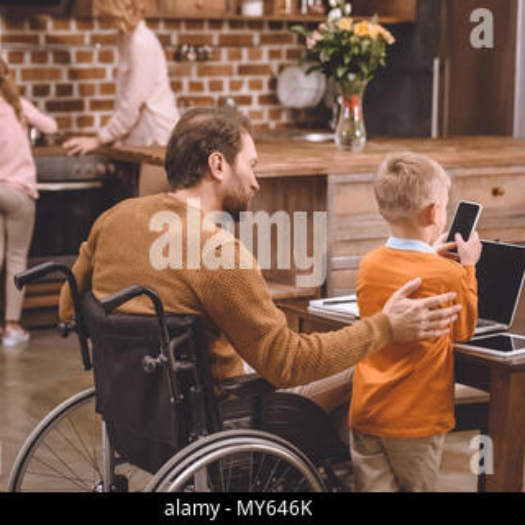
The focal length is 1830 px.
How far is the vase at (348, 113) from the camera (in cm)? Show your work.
Endpoints: (350, 84), (350, 151)
Physical size ≈ 27.7 cm
Size in pixels = 151 − 84 = 67 px
Depth = focal length × physical size / size in pixels = 1830 × 27.7 / 67 = 756.6 cm
